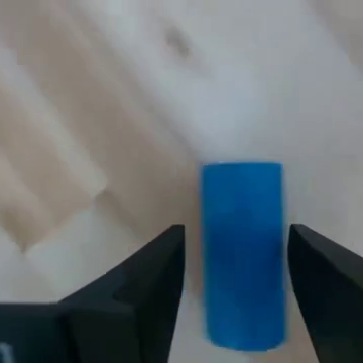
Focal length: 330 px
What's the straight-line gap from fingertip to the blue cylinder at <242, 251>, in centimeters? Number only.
0.5

